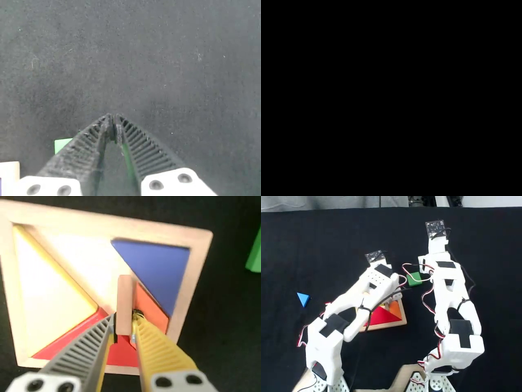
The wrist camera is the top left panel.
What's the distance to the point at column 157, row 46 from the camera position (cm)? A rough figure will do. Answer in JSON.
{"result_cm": 19}
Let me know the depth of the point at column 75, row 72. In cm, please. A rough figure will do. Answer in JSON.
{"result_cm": 18}
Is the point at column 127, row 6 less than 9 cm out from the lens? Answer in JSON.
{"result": false}
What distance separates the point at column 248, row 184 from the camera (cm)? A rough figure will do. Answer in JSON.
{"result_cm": 18}
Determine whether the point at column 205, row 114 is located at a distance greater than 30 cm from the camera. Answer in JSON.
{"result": false}
